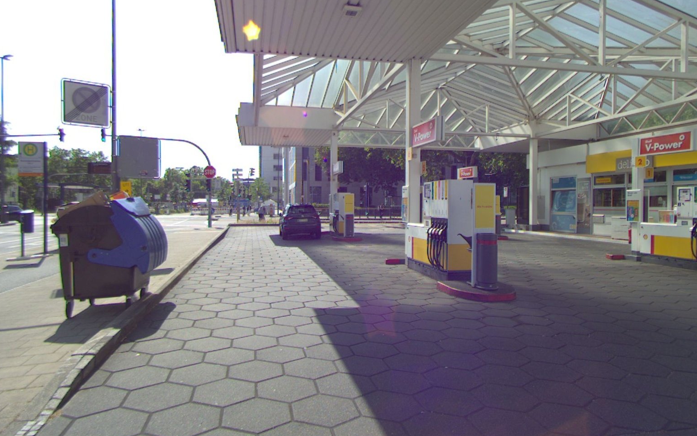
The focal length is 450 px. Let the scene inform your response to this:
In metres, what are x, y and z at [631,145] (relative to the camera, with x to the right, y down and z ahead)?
(7.97, -1.98, 12.58)

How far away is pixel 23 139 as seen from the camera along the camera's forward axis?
14.0 m

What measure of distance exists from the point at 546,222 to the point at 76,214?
2328 centimetres

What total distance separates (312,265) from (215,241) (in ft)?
21.6

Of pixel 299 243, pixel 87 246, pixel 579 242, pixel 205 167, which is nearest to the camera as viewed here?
pixel 87 246

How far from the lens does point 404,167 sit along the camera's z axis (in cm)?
1115

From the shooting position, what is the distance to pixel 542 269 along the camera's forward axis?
32.6 ft

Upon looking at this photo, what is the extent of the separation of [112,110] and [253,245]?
5.32 meters

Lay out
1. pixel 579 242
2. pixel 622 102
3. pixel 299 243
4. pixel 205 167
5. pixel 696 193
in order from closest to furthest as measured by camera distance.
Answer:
pixel 696 193, pixel 299 243, pixel 579 242, pixel 622 102, pixel 205 167

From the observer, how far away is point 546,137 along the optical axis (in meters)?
25.8

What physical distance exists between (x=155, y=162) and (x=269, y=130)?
1209 cm

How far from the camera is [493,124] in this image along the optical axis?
27358 millimetres

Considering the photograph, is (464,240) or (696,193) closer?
(464,240)

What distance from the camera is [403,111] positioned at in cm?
1113

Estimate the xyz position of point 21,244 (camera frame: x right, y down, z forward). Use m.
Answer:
(-11.13, 0.87, 15.19)

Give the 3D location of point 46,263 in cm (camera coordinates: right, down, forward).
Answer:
(-714, 102, 1057)

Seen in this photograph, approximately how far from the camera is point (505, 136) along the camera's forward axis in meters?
26.0

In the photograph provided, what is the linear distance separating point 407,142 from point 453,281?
4194mm

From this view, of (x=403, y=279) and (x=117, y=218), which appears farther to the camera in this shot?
(x=403, y=279)

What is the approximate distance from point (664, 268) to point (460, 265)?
17.3 feet

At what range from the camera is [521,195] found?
2546 centimetres

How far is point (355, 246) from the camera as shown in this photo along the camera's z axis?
1401cm
